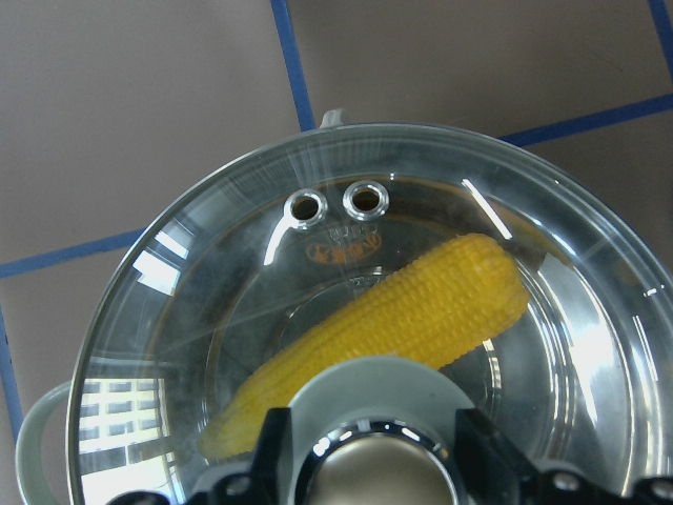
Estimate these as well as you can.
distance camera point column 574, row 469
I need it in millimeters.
110 mm.
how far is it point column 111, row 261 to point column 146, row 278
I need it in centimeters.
15.3 cm.
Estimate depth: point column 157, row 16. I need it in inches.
13.5 in.
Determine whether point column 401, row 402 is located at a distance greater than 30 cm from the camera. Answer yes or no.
No.
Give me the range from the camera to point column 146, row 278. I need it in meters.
0.203 m.
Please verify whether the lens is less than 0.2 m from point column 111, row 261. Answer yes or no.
No.
